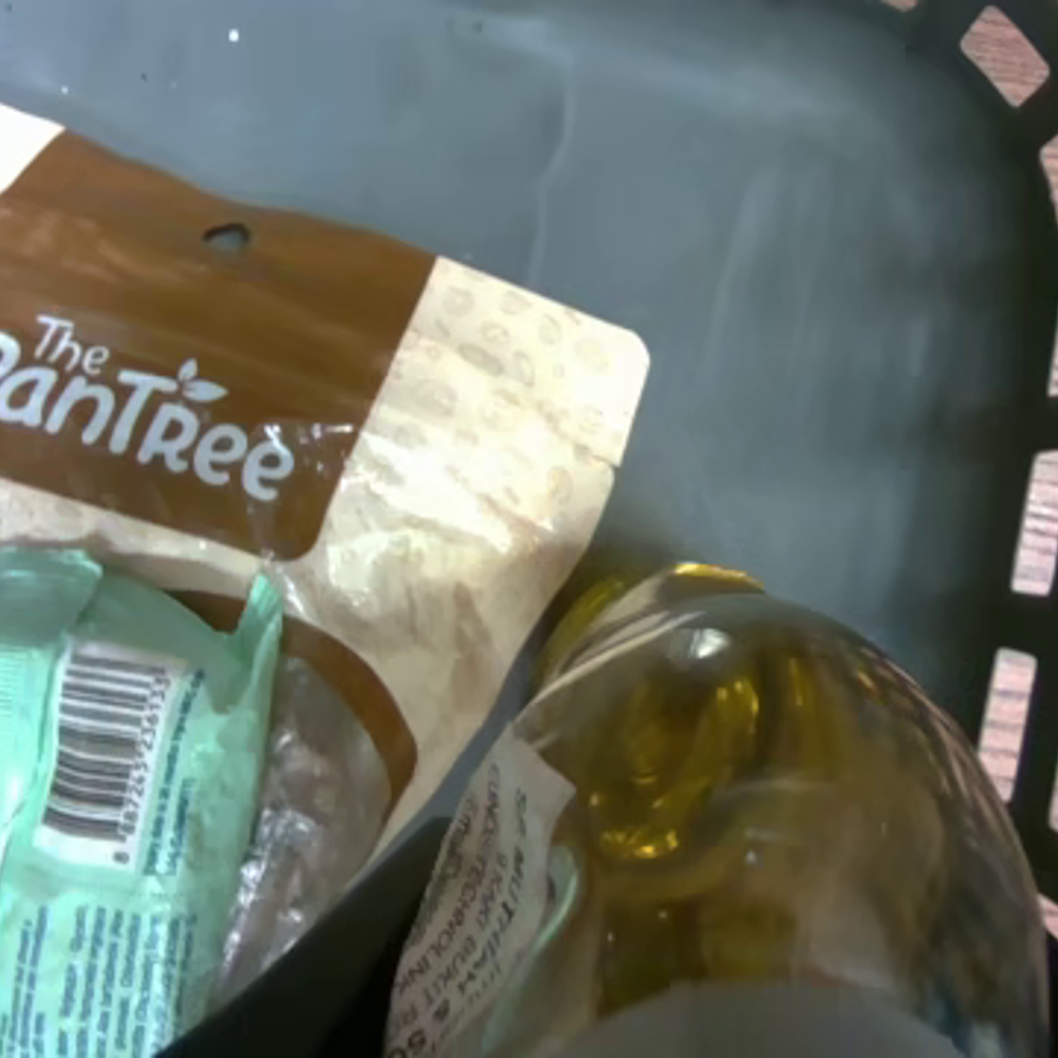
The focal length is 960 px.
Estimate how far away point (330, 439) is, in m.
0.15
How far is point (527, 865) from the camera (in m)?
0.07
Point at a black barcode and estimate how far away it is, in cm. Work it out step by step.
Pixel: (113, 695)
Opposite edges: (79, 835), (121, 660)
Size in the image = √((121 - 79)² + (835 - 660)²) = 180 px
Real size ≈ 2.4 cm
Distance = focal length × real size / size in the image = 960 × 2.4 / 180 = 12.8 cm
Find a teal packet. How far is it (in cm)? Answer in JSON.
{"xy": [1, 715], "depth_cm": 12.7}
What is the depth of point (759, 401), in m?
0.18
